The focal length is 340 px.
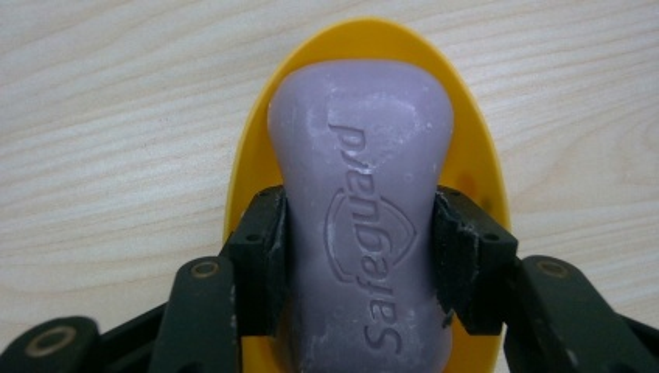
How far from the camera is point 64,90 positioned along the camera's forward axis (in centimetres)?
14.1

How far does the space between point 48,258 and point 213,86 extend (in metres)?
0.096

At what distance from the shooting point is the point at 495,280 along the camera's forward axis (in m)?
0.071

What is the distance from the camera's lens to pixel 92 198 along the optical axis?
5.40 inches

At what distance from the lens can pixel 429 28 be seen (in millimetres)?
155

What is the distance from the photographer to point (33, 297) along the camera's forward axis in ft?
0.432

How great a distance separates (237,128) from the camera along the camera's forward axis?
0.144 metres

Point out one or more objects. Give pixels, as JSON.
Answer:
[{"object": "yellow oval soap dish", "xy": [366, 47]}]

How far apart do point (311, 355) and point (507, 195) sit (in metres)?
0.115

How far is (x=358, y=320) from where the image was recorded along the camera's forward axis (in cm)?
7.5

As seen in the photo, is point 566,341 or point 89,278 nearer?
point 566,341

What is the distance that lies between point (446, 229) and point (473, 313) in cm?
1.9

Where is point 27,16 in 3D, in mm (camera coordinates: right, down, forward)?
(-129, -73, 143)

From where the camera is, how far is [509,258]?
7.0 cm

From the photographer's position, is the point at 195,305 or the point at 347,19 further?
the point at 347,19

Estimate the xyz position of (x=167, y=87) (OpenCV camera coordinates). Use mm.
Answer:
(-70, -43, 144)

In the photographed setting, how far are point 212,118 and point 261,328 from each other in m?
0.100

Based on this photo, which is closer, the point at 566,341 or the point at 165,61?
the point at 566,341
